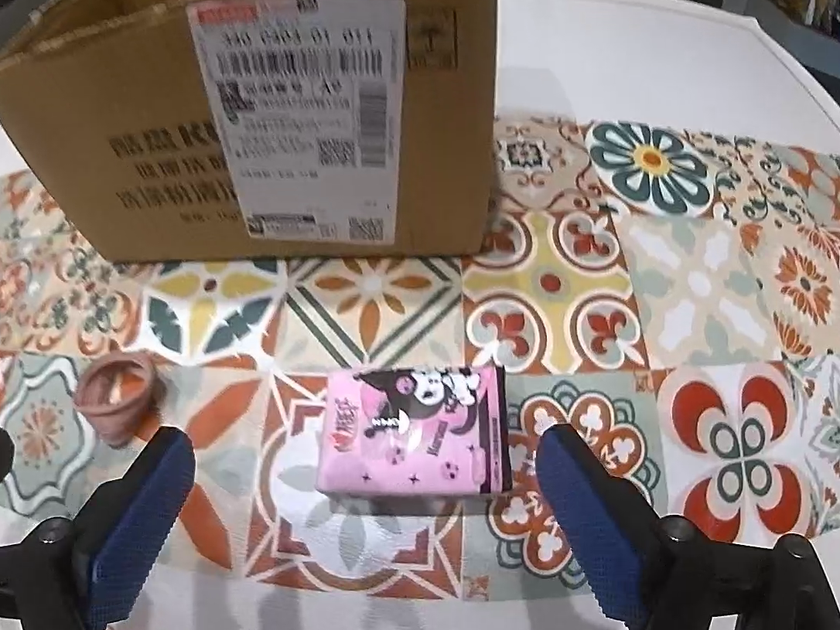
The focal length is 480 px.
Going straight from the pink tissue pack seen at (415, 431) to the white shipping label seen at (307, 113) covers 124mm.
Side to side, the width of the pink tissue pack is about 68mm.
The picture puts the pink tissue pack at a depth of 167mm.
